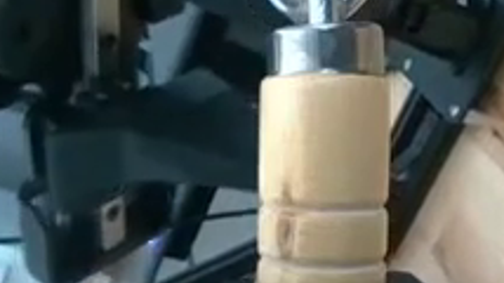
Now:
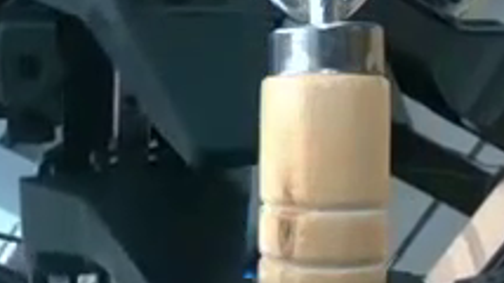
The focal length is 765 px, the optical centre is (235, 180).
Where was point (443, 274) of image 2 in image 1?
hidden
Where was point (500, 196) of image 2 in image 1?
hidden
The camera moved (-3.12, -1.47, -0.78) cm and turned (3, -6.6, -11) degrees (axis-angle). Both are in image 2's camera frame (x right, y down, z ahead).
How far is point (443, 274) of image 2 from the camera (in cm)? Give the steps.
Same point in image 1: hidden, so can't triangulate
Depth by eye ≈ 79.6 cm
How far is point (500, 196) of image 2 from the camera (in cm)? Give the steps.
Same point in image 1: hidden, so can't triangulate
Depth by eye ≈ 75.6 cm
